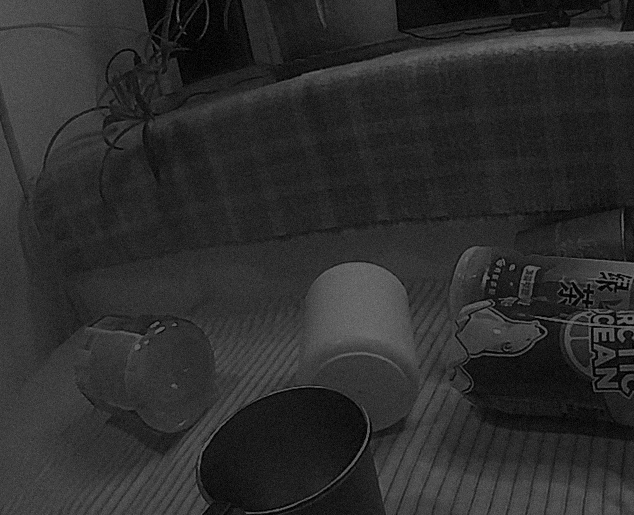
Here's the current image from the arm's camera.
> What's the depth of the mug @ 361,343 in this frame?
~0.297 metres
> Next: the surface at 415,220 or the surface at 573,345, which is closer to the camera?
the surface at 573,345
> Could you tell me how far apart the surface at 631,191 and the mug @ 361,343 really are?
~0.238 metres
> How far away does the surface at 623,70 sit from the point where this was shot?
~0.329 metres
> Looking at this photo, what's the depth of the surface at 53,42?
~0.662 metres
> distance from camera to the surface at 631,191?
~0.361 metres
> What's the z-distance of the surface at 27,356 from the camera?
~0.631 metres
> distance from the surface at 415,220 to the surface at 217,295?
~0.235 metres
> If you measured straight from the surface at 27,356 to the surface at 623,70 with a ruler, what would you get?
~0.701 metres
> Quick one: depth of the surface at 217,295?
~0.576 metres
